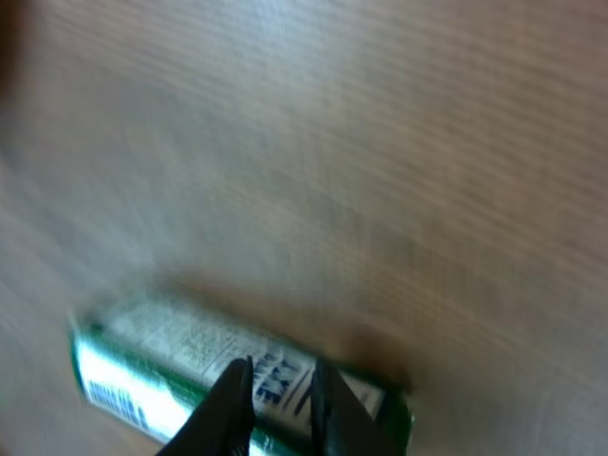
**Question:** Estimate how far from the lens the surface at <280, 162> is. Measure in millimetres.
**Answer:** 113mm

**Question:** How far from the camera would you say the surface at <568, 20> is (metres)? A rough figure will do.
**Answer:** 0.08m

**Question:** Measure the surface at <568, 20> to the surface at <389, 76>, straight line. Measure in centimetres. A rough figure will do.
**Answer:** 3cm

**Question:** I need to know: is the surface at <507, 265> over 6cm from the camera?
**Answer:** yes

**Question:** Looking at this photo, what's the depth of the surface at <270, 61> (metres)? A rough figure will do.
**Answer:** 0.11m

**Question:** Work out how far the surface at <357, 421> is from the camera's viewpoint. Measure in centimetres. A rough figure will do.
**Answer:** 6cm

